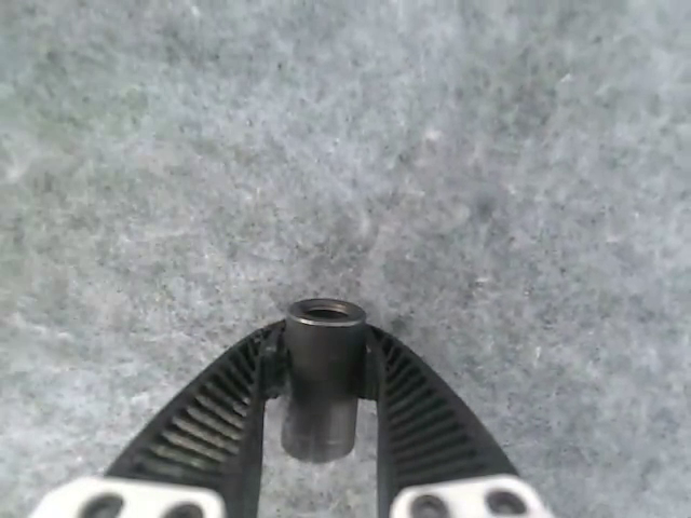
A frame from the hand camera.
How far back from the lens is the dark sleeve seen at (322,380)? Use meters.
0.111 meters

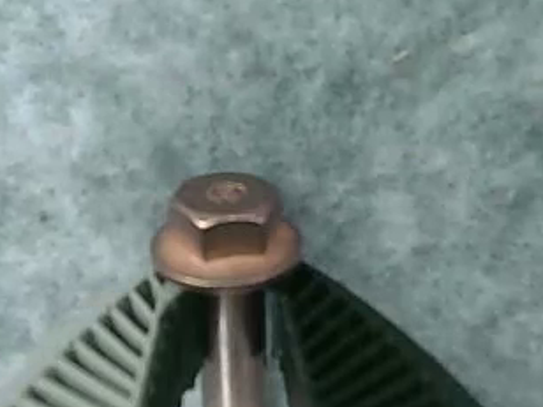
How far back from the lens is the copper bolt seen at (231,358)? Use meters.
0.117 meters

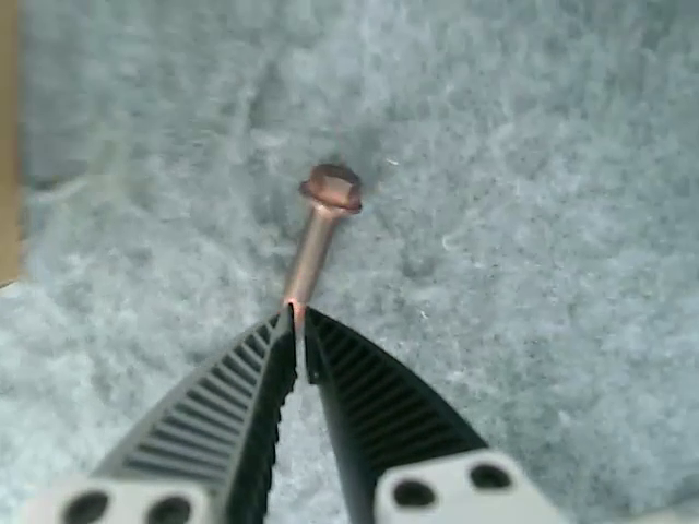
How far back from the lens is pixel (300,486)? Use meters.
0.184 meters

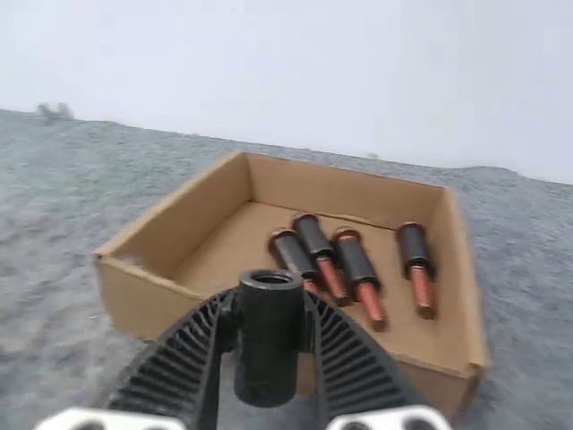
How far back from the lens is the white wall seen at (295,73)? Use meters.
0.401 meters

